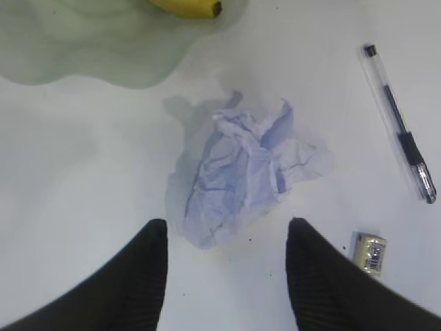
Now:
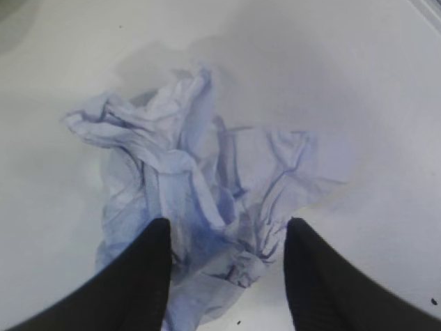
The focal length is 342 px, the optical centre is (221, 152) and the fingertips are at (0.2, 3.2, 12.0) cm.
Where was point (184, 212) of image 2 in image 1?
[258, 180]
